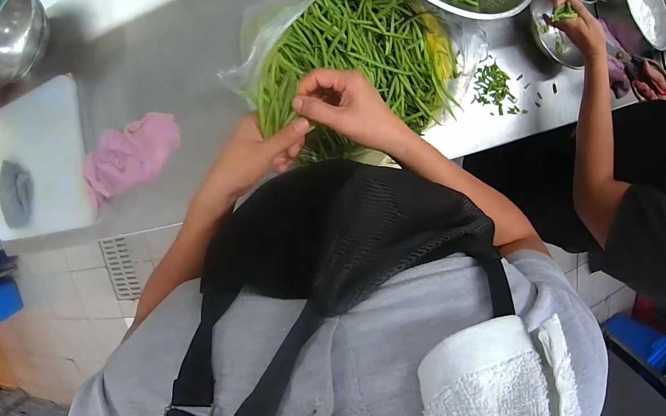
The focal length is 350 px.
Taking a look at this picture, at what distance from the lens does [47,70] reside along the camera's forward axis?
1.888 ft

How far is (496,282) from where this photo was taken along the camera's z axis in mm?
208

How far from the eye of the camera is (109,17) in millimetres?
550

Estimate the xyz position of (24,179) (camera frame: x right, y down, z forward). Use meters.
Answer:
(-0.718, -0.044, 0.579)

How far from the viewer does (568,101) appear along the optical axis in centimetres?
59.4

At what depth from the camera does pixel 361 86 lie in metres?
0.361

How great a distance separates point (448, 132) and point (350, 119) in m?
0.305

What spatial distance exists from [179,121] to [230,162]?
31.5 cm

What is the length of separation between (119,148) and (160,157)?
9.0 cm

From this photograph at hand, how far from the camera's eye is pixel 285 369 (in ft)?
0.598

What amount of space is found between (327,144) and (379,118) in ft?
0.616

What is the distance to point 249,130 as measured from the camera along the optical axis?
1.233ft

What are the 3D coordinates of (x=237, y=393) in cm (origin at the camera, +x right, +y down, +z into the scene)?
(-4.9, 10.9, 17.5)

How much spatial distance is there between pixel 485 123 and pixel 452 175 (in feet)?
0.924

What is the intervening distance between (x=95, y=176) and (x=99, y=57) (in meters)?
0.267

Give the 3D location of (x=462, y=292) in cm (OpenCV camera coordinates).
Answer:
(8.5, 5.5, 21.0)

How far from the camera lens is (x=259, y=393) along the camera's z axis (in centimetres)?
17.2

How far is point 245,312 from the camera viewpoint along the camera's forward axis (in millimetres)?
228
